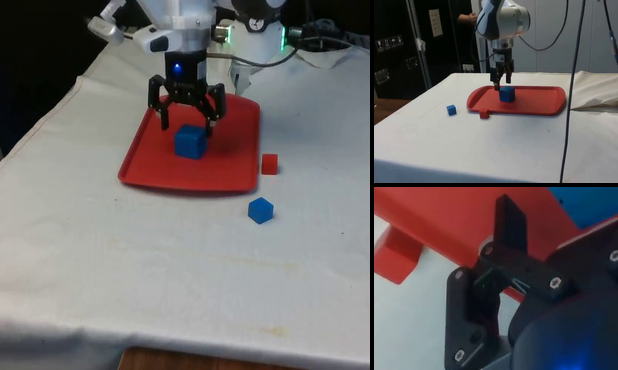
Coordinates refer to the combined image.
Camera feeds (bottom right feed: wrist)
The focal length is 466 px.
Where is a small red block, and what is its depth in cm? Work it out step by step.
Pixel: (392, 256)
Edge pixels: (383, 276), (407, 235)
Size in the image = sqrt((407 - 383)^2 + (276 - 235)^2) = 48 px
True size ≈ 3.4 cm
Distance from the camera = focal length * true size / size in the image = 466 * 3.4 / 48 = 33.0 cm
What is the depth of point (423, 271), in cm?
38.0
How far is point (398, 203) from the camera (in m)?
0.33
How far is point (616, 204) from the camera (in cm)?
24.6
